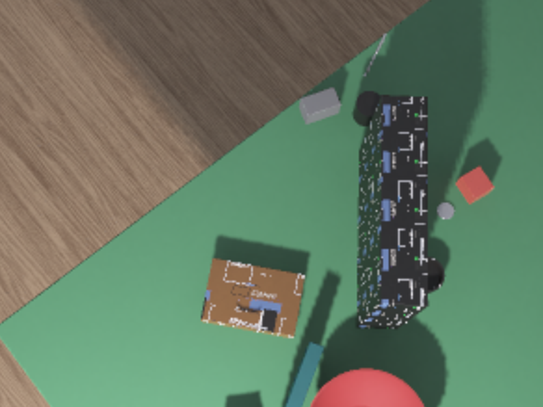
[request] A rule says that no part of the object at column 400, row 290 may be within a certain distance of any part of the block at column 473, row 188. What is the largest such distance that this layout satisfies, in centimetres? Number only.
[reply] 7.0
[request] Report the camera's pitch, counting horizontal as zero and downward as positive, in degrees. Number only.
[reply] 74
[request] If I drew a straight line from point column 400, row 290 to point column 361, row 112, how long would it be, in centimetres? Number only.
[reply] 27.7
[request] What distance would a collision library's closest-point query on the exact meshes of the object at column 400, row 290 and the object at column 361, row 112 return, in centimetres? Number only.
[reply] 3.1
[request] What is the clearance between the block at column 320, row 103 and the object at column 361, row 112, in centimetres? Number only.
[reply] 1.7
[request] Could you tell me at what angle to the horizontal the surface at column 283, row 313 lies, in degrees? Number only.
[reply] 0
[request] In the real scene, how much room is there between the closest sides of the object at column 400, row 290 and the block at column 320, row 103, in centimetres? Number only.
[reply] 5.4
